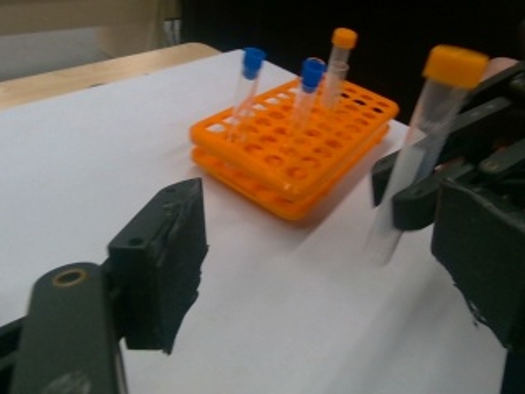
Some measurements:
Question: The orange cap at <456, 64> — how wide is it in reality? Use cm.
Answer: around 2.0cm

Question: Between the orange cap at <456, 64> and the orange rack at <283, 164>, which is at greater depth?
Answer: the orange rack

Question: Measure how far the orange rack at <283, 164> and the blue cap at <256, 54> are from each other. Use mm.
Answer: around 88mm

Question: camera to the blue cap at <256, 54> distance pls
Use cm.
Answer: around 26.9cm

